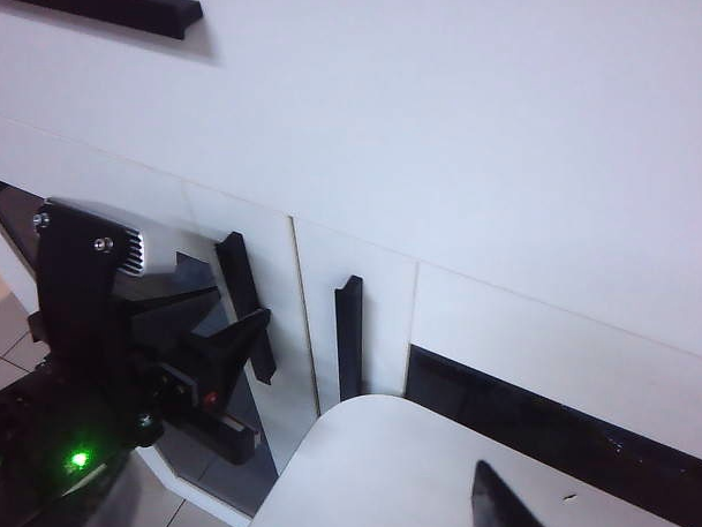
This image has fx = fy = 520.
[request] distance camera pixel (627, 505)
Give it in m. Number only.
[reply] 0.278
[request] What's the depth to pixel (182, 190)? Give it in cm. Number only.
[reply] 29.8
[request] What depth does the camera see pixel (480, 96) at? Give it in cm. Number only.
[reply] 17.4
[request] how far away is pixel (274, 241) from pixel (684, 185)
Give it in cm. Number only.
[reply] 19.4
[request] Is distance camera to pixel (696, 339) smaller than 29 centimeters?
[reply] Yes.
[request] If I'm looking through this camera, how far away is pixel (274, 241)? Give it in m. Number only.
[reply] 0.291
